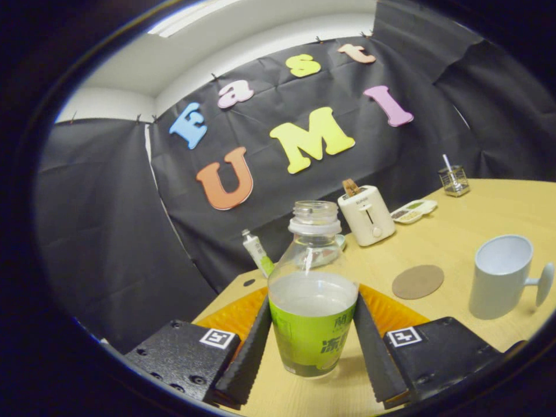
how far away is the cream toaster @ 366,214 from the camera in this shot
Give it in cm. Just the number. 45.9
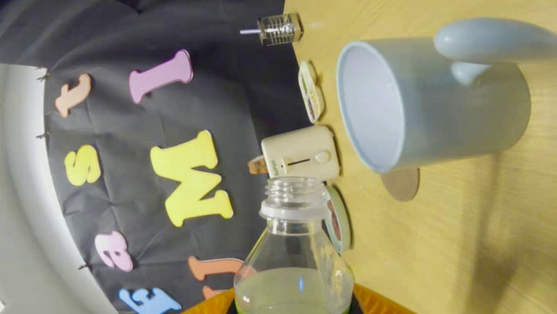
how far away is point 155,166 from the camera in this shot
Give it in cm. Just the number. 84.6
